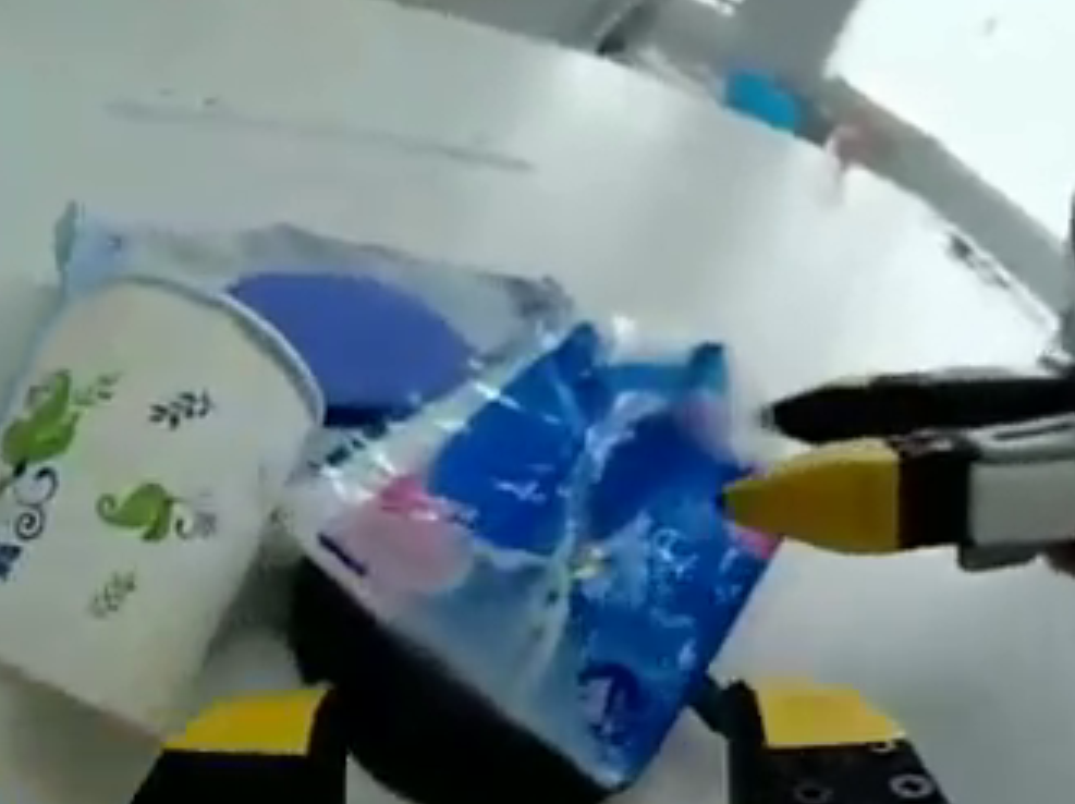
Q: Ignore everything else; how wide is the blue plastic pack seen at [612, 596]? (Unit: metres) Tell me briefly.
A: Around 0.103 metres across.
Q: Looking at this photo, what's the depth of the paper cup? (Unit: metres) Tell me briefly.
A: 0.115 metres from the camera.
